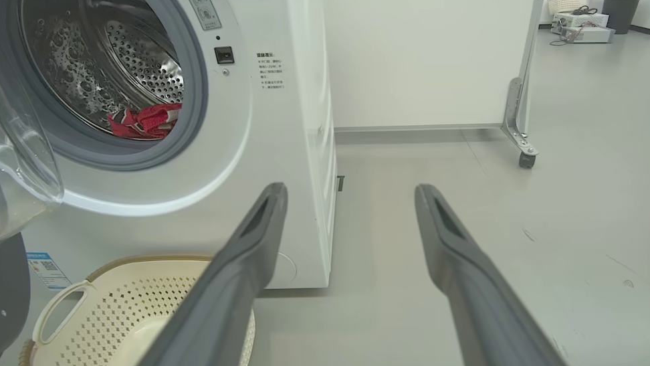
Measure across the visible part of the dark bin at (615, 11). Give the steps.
Physical size: about 30.3 cm
Endpoints: (602, 10), (634, 14)
Size in the image = sqrt((634 - 602)^2 + (14 - 10)^2) = 32 px
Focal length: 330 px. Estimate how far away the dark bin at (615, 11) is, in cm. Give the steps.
Depth = focal length * physical size / size in the image = 330 * 30.3 / 32 = 312.5 cm
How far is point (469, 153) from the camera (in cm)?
114.4
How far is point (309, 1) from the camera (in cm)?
52.6
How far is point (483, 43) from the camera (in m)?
1.010
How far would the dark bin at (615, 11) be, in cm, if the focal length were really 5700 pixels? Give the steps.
Depth = focal length * physical size / size in the image = 5700 * 30.3 / 32 = 5397.2 cm
